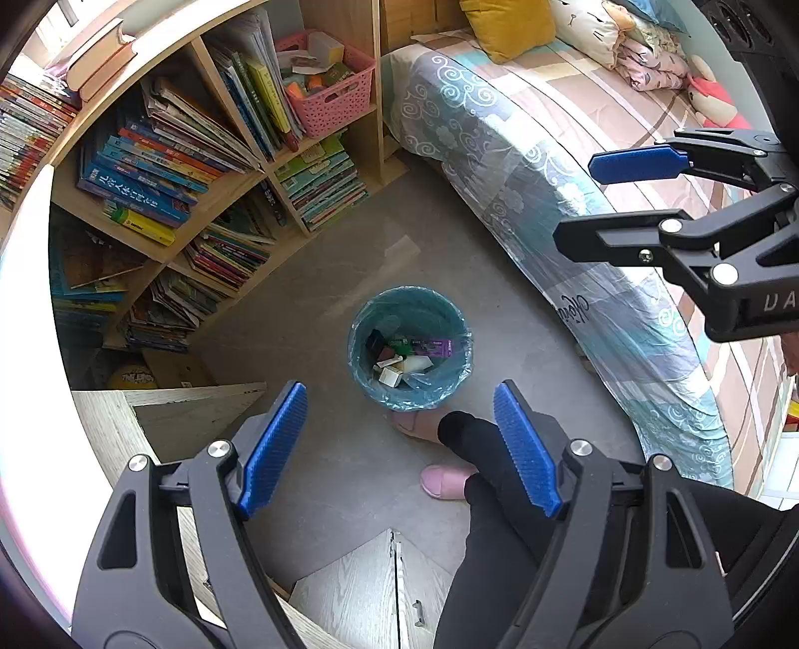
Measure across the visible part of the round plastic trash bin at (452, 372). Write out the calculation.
Actual size ≈ 24.7 cm
Edge pixels: (410, 286), (410, 411)
Size in pixels = 411 - 286 = 125 px
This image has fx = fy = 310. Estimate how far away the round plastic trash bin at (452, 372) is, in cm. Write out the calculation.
Distance = focal length · actual size / size in pixels = 310 · 24.7 / 125 = 61.3 cm
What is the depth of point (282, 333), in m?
0.857
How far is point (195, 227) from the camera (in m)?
0.518
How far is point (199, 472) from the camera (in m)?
0.059
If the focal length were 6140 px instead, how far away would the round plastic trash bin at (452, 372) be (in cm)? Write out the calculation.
Distance = focal length · actual size / size in pixels = 6140 · 24.7 / 125 = 1213.3 cm
